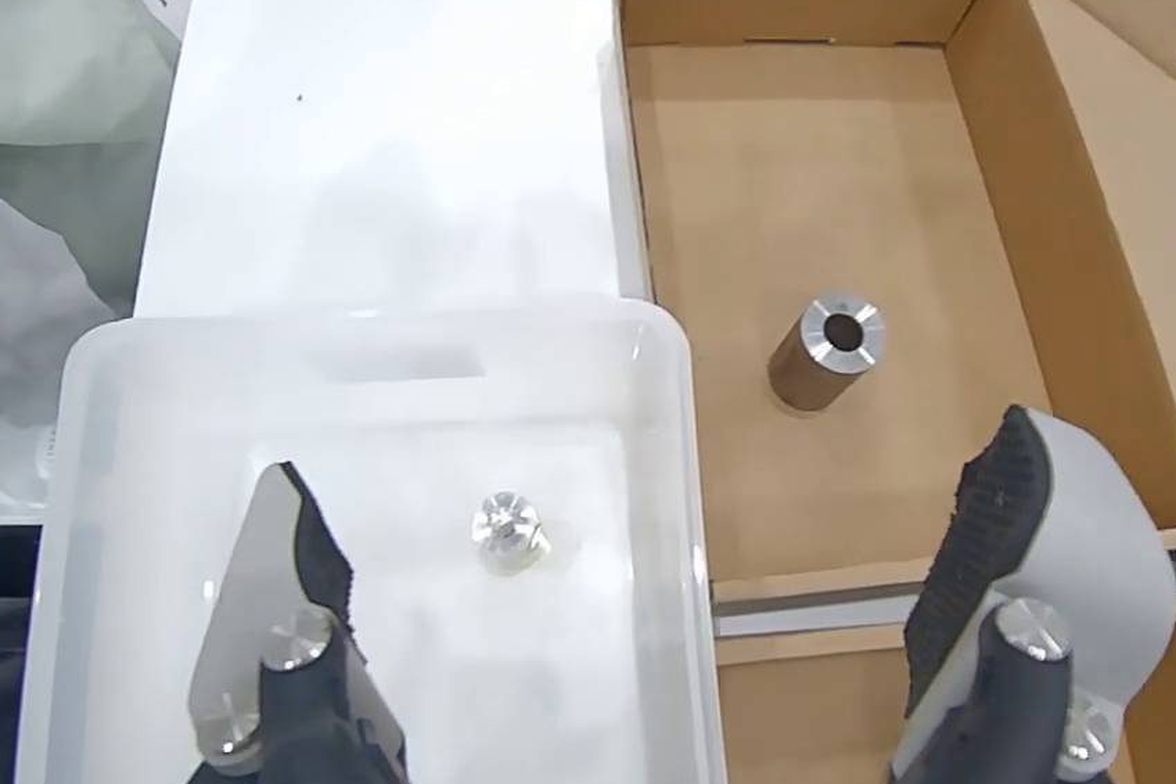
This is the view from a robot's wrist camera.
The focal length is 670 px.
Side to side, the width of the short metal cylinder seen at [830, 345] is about 3.5 cm.
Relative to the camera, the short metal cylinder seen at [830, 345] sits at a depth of 29.5 cm.
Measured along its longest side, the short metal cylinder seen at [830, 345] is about 6.1 cm.
